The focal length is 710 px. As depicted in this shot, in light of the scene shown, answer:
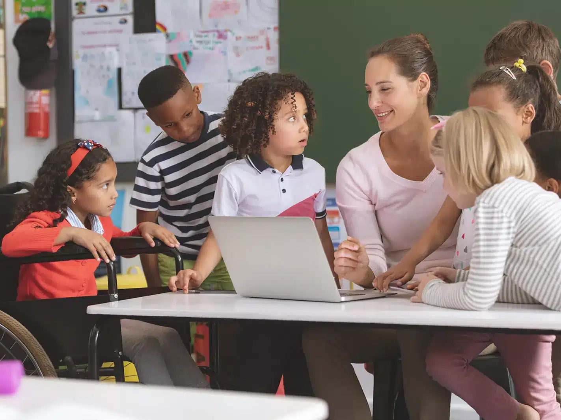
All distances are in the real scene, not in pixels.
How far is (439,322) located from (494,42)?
148 cm

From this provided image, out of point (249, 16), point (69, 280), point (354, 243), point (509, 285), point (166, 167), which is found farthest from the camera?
point (249, 16)

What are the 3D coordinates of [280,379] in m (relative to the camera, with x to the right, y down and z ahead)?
(0.00, 0.41, 1.70)

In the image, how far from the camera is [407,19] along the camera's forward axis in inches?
119

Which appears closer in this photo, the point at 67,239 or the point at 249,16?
the point at 67,239

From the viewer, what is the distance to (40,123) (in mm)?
3621

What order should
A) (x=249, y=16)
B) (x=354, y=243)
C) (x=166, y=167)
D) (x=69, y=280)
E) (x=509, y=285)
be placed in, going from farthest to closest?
(x=249, y=16) > (x=166, y=167) > (x=69, y=280) > (x=354, y=243) > (x=509, y=285)

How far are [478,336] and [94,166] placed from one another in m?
1.19

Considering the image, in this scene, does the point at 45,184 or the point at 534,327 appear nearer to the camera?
the point at 534,327

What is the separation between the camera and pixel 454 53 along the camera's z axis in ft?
9.75

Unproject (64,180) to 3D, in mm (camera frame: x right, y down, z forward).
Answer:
(-620, -84, 2019)

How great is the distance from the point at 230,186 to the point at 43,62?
2.03 meters

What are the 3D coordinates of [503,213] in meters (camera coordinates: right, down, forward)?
(0.40, 0.01, 1.28)

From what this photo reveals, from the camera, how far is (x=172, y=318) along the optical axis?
53.8 inches

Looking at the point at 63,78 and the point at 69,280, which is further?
the point at 63,78

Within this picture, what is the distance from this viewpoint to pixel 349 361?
62.4 inches

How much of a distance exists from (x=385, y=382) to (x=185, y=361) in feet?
1.64

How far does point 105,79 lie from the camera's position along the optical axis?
357 centimetres

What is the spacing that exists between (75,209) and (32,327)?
1.56 ft

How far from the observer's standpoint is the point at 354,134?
312cm

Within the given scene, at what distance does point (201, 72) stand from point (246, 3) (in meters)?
0.39

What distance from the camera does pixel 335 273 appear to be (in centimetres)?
208

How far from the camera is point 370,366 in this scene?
6.44 ft
